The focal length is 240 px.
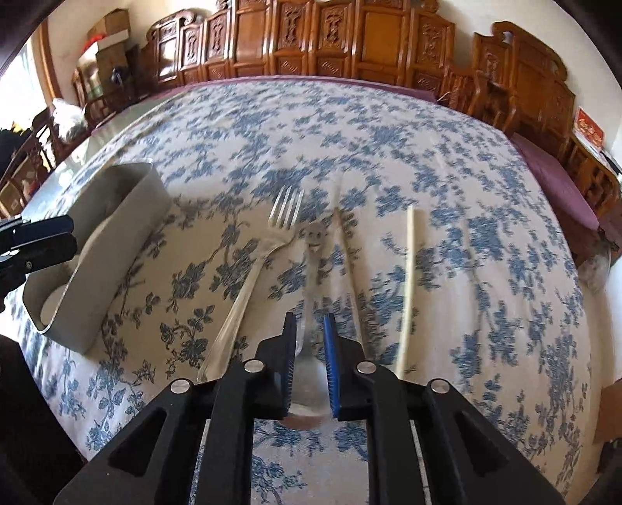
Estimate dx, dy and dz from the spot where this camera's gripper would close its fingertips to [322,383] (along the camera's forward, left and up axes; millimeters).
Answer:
(10, -7, -41)

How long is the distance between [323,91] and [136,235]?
0.487 metres

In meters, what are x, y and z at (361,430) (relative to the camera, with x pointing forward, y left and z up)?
(0.120, -0.032, -0.105)

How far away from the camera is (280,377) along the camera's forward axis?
0.076m

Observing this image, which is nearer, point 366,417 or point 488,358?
point 366,417

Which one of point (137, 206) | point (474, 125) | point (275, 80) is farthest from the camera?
point (275, 80)

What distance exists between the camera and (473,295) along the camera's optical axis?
0.555 feet

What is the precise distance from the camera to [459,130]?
0.365 m

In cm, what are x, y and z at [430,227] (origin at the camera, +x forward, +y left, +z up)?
(21.2, -11.8, 3.4)

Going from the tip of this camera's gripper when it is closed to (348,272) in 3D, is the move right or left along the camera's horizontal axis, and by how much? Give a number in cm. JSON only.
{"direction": "right", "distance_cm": 2.9}

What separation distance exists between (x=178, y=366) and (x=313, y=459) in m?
0.112

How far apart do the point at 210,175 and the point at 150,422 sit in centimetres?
27.6

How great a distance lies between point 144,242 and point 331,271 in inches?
7.49

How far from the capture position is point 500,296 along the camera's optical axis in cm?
16.6

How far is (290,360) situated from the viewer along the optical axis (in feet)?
0.283

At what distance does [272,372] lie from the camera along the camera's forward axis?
7.8 cm

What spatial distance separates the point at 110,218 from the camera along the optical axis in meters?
0.153

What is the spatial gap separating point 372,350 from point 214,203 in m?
0.204

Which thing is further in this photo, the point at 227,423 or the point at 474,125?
the point at 474,125

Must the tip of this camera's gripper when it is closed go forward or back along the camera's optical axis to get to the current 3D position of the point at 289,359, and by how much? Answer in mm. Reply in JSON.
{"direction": "back", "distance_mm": 43}

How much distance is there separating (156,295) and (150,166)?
13.9 centimetres

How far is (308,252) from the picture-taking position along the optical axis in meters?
0.196

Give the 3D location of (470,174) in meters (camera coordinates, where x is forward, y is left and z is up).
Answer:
(0.270, -0.232, 0.126)

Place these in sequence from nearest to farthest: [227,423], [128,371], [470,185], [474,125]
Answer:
[227,423] → [128,371] → [470,185] → [474,125]

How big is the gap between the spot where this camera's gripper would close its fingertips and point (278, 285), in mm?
59

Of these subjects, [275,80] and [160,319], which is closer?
[160,319]

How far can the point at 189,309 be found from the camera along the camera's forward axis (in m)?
0.168
